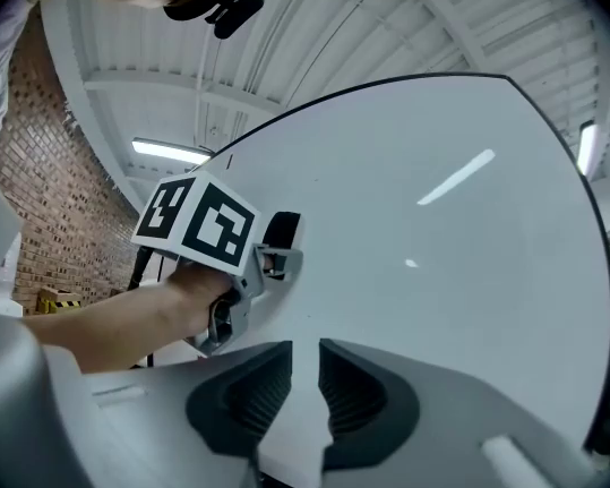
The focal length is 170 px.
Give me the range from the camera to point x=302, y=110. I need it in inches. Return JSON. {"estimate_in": 16.2}
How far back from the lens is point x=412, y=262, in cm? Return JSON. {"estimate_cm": 19.0}
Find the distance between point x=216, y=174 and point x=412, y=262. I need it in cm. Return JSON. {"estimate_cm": 59.6}
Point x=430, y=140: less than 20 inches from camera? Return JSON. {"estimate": true}
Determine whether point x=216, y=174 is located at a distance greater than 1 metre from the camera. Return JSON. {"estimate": false}
